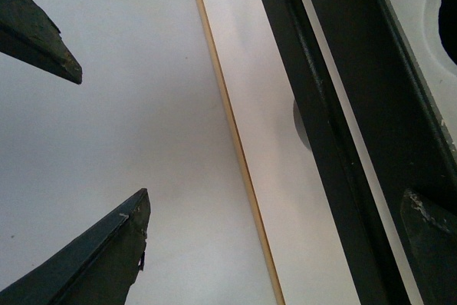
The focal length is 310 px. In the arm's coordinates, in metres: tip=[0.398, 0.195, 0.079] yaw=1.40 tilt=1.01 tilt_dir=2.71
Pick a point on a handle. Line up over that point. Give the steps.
Handle: pixel (322, 134)
Going straight down, the gripper lands at: (181, 235)
Error right in the image ≈ 0.006 m
Error up in the image ≈ 0.015 m
Image right, in the arm's axes = (cos(yaw), sin(yaw)) = (cos(1.40), sin(1.40)) = (0.170, 0.985)
Image up, in the arm's axes = (-sin(yaw), cos(yaw)) = (-0.985, 0.170)
Move = error right * image right + error up * image up = 0.006 * (0.170, 0.985) + 0.015 * (-0.985, 0.170) = (-0.014, 0.008) m
New position = tip + move = (0.398, 0.195) + (-0.014, 0.008) = (0.384, 0.203) m
Length of the move = sqrt((-0.014)^2 + 0.008^2) = 0.016 m
Lined up before the move (within 0.02 m)? 0.016 < 0.02, so yes
